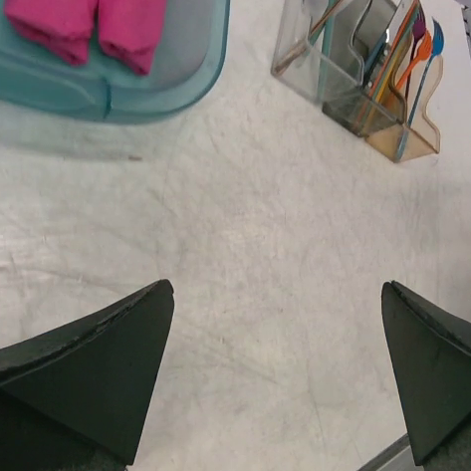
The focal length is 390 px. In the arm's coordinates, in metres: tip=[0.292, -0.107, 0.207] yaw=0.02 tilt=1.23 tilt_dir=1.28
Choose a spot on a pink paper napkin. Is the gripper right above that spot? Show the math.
Pink paper napkin: pixel (130, 24)
Where the gripper would land: (120, 308)
Gap right in the image ~ -0.029 m (measured in the arm's xy plane; from this camera angle, the point appears right of the landing spot)
Gap up in the image ~ 0.204 m
Image right, in the arm's axes = (cos(yaw), sin(yaw)) = (cos(0.02), sin(0.02)) = (1.000, 0.020)
Image up, in the arm's axes = (-sin(yaw), cos(yaw)) = (-0.020, 1.000)
Move = gap right * image right + gap up * image up = -0.029 * (1.000, 0.020) + 0.204 * (-0.020, 1.000) = (-0.033, 0.203) m
Goal = tip + move = (0.292, -0.107) + (-0.033, 0.203) = (0.259, 0.096) m
Distance to move = sqrt((-0.033)**2 + 0.203**2) = 0.206 m
Lined up (within 0.02 m)? 0.206 >= 0.02, so no
